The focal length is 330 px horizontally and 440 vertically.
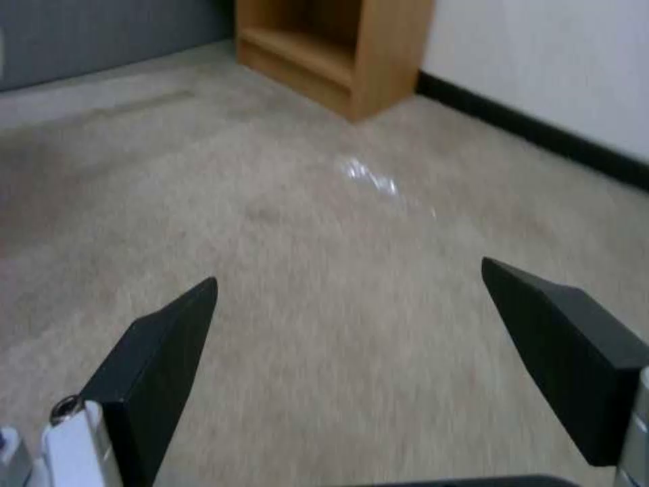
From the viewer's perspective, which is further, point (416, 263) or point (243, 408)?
point (416, 263)

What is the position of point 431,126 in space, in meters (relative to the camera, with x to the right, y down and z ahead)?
(0.256, -0.204, 0.794)

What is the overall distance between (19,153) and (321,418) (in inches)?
21.03

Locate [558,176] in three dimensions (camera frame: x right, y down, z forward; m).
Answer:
(0.500, -0.102, 0.705)

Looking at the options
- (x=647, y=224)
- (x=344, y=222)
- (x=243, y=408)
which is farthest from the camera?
(x=647, y=224)

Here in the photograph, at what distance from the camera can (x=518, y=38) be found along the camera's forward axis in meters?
0.77

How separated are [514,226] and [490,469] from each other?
1.162ft

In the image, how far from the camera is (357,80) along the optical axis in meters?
0.70

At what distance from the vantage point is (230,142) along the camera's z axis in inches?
23.66

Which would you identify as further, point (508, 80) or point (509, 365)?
point (508, 80)

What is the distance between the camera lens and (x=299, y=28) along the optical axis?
96.6 centimetres

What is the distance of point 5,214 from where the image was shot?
15.84 inches

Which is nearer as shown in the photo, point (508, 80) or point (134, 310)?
point (134, 310)

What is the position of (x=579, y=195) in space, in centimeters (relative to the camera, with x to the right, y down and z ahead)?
(50.8, -6.6, 65.7)

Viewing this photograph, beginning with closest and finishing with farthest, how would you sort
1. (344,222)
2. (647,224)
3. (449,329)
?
(449,329) < (344,222) < (647,224)

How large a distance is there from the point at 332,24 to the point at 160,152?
682mm

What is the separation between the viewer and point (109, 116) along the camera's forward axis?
604 mm

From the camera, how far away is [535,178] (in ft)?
2.23

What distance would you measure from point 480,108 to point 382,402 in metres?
0.74

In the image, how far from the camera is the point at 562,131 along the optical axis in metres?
0.76

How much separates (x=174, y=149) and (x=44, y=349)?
323 millimetres

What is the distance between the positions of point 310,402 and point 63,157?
0.47 meters

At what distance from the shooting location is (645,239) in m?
0.58
